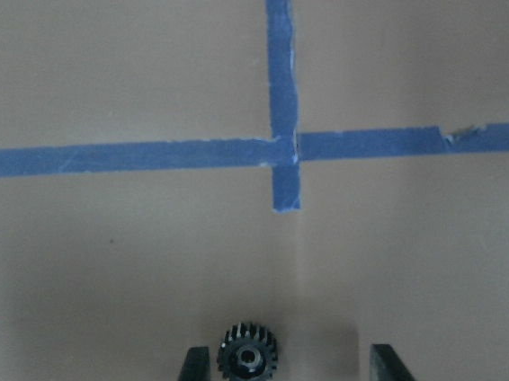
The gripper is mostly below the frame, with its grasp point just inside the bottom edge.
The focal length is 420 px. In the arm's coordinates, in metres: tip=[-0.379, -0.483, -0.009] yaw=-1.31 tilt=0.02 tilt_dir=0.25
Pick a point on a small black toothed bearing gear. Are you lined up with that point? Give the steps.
Small black toothed bearing gear: at (246, 357)
Spot straight below the gripper: (288, 366)
Offset right in the image ≈ -0.016 m
Offset up in the image ≈ 0.007 m
Image right, in the arm's axes = (cos(yaw), sin(yaw)) = (cos(-1.31), sin(-1.31)) = (0.258, -0.966)
Image up, in the arm's axes = (-sin(yaw), cos(yaw)) = (0.966, 0.258)
Move = offset right × image right + offset up × image up = -0.016 × (0.258, -0.966) + 0.007 × (0.966, 0.258) = (0.003, 0.017) m
Target = tip + move = (-0.379, -0.483) + (0.003, 0.017) = (-0.376, -0.466) m
Length of the move = √(0.003² + 0.017²) = 0.017 m
Lined up (within 0.02 m)? 0.017 < 0.02, so yes
